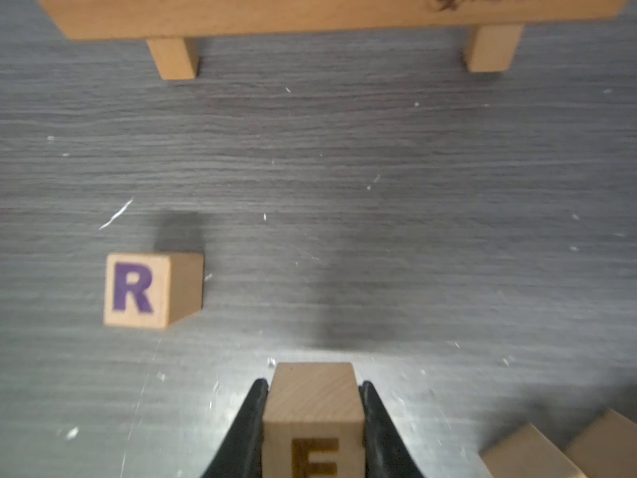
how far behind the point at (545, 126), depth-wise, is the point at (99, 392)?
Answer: 2.6 cm
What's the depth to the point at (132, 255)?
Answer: 11.5 cm
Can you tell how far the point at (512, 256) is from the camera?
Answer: 12.4 cm
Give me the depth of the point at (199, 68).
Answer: 14.3 cm
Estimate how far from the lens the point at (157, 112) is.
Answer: 14.6 cm
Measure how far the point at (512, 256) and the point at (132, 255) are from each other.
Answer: 17.1 cm
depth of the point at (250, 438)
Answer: 6.8 cm
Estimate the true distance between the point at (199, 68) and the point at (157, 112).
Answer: 3.1 cm
